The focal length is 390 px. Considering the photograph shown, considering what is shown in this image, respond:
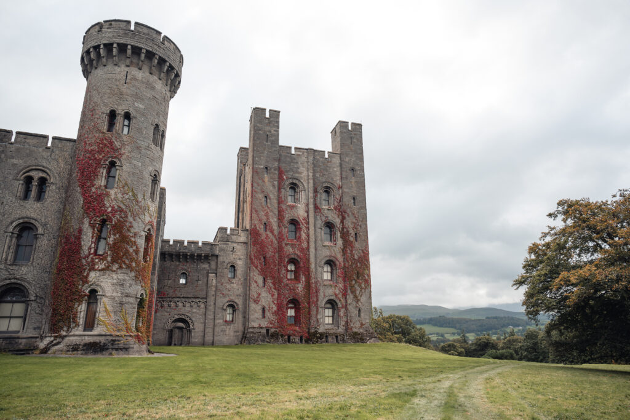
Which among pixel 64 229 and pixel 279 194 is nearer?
pixel 64 229

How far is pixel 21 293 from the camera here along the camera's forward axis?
22344mm

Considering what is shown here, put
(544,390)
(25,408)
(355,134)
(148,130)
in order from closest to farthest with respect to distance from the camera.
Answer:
(25,408), (544,390), (148,130), (355,134)

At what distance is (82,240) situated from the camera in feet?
72.2

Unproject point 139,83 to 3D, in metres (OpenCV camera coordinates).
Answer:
(-11.22, -8.08, 25.28)

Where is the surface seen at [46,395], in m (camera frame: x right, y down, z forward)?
(-7.37, 5.08, 10.82)

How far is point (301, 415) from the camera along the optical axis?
960 cm

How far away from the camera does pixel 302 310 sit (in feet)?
117

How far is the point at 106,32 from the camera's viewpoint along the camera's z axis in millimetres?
24891

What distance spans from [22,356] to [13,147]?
42.8 feet

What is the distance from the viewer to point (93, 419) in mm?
8828

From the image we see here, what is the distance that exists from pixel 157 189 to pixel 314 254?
16.8 meters

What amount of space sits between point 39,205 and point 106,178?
442 cm

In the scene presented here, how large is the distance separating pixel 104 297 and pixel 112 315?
107 centimetres

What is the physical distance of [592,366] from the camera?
28672 millimetres

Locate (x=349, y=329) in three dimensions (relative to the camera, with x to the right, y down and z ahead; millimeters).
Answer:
(3133, 10950, 36188)

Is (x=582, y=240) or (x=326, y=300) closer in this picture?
(x=582, y=240)

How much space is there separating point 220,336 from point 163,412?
25.0 meters

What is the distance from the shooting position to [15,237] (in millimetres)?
22797

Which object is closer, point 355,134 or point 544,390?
point 544,390

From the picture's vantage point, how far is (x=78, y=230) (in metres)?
22.2

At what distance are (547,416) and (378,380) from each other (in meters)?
6.40

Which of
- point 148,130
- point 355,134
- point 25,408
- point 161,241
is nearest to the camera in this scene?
point 25,408
